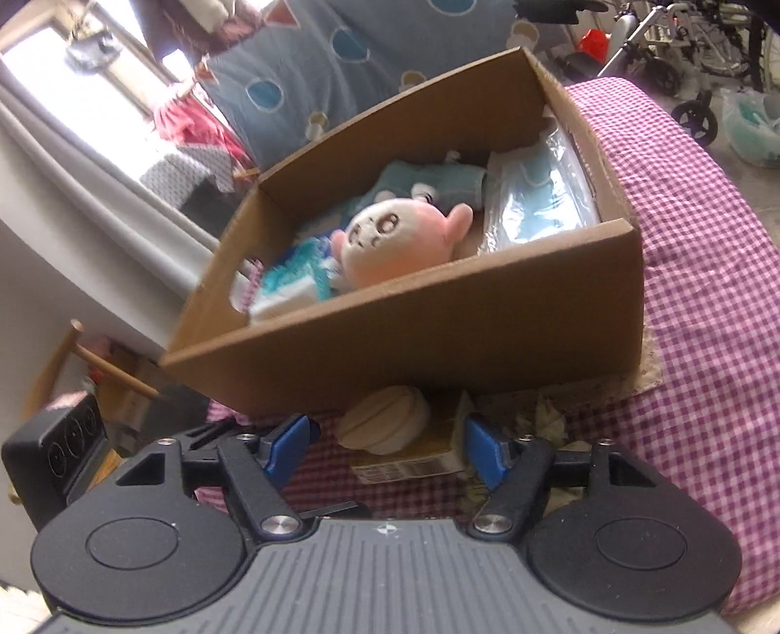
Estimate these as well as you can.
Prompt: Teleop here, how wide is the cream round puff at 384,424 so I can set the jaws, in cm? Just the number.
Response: 5.5

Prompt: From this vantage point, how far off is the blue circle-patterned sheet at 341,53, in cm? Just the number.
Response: 124.8

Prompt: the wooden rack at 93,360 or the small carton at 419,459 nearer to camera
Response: small carton

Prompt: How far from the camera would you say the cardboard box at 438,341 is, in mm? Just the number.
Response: 184

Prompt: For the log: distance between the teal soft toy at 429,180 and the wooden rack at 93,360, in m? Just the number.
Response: 0.776

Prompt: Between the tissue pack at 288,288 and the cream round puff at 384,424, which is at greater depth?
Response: tissue pack

